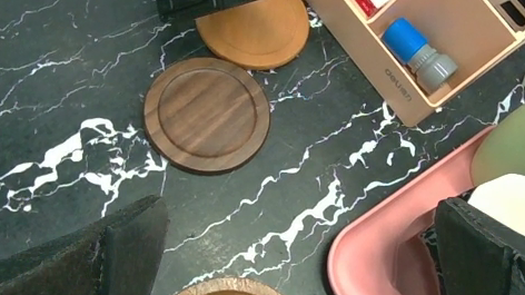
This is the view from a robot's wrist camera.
(1) Was the camera aimed too far left to have the pink tray seen at x=383, y=275 centred?
Solution: yes
(2) Relative to the pink tray seen at x=383, y=275, is the camera's pointing error a leftward one?
Solution: yes
